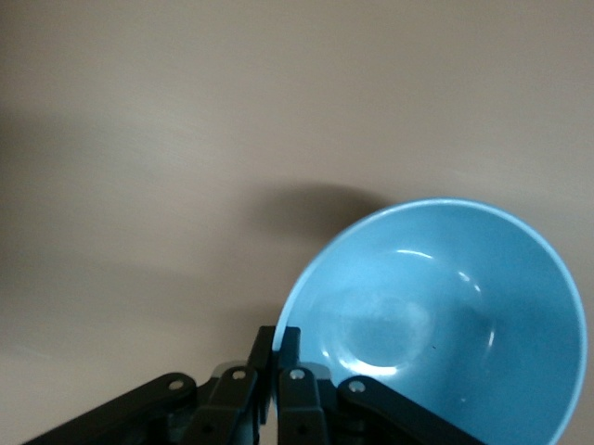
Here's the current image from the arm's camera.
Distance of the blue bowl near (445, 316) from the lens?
Depth: 18.2 centimetres.
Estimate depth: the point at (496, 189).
It's roughly 19.7 centimetres from the lens.
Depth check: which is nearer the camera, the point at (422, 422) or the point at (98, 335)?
the point at (422, 422)
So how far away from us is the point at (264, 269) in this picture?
Somewhere near 19.9 centimetres.
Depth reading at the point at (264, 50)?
Roughly 18.4 centimetres from the viewpoint.
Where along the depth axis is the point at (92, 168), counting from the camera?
Maybe 19.0 centimetres.
